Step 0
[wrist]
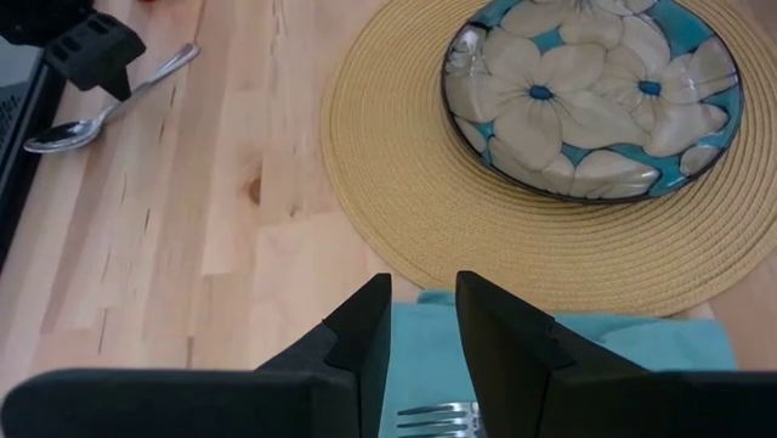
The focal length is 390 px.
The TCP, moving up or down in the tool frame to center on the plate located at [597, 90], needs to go 5 centimetres up.
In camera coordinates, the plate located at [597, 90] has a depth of 31 centimetres.
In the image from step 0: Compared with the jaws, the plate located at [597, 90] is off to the right.
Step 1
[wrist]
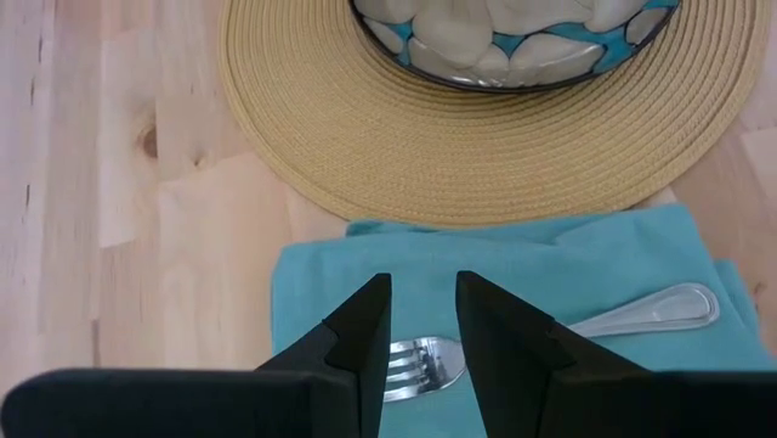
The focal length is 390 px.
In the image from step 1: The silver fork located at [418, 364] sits 10 centimetres from the gripper's fingertips.
